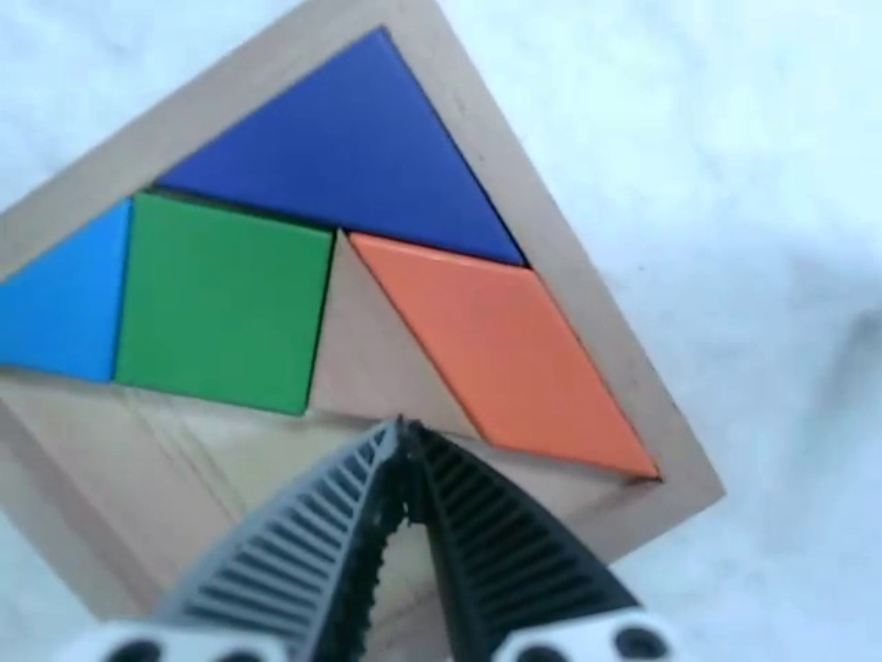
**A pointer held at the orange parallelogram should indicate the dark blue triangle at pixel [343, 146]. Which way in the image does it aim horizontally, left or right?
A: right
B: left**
B

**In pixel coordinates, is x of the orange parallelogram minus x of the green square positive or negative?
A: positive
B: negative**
A

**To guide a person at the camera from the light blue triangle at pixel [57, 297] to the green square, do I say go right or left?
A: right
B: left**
A

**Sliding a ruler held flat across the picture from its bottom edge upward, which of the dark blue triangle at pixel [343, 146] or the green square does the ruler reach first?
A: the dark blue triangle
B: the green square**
B

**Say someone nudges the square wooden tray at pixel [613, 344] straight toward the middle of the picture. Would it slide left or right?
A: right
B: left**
B

